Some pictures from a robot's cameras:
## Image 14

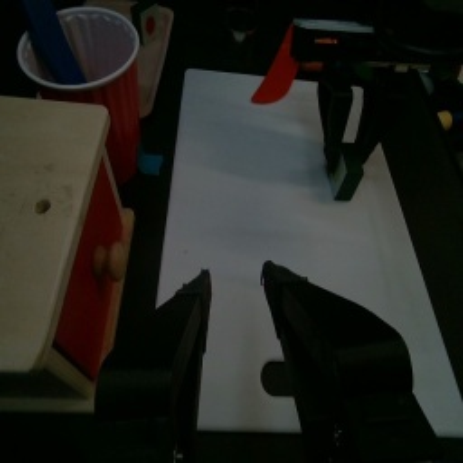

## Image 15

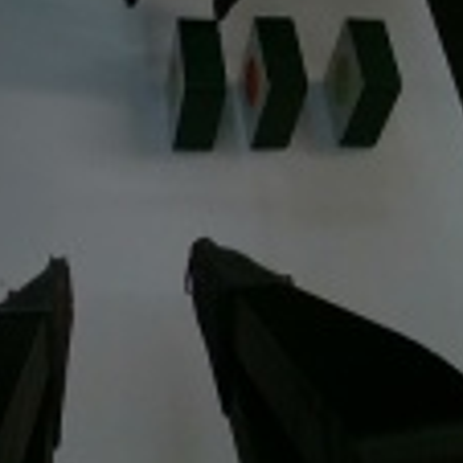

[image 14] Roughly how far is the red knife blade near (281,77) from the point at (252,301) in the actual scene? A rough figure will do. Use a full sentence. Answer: Taking depth into account, the red knife blade near (281,77) and the point at (252,301) are 0.28 m apart.
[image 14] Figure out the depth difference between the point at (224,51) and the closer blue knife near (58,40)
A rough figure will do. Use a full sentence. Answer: Relative to the blue knife near (58,40), the point at (224,51) is further back by 0.21 m.
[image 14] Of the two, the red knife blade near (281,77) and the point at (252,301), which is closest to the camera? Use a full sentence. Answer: Out of the red knife blade near (281,77) and the point at (252,301), closest to the camera is the point at (252,301).
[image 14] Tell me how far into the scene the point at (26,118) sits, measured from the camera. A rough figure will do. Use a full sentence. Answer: The range from the camera to the point at (26,118) is 0.19 m.
